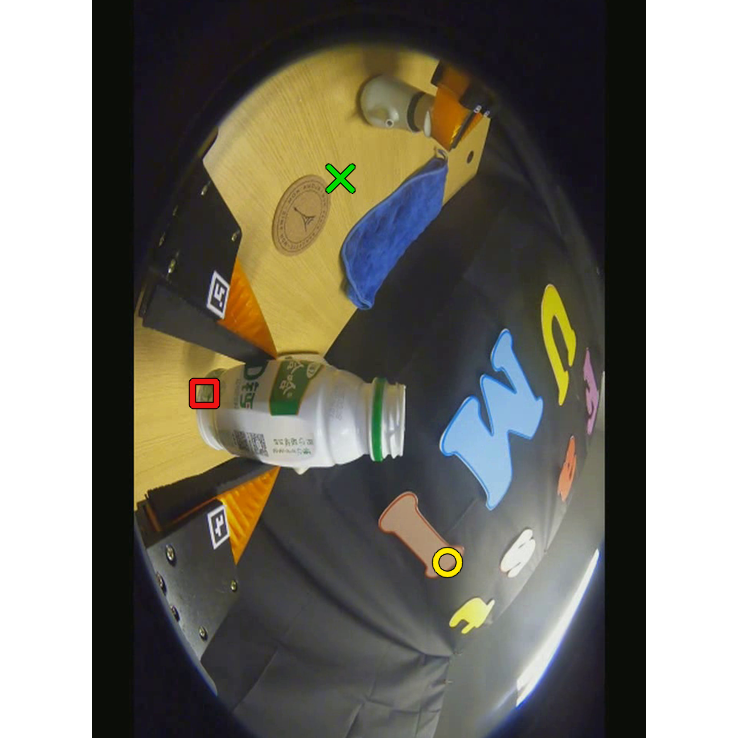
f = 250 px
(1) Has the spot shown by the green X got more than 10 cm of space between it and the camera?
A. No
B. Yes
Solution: B
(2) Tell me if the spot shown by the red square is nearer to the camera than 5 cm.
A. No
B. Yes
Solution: A
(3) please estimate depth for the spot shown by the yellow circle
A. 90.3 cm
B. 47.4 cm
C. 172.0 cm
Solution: B
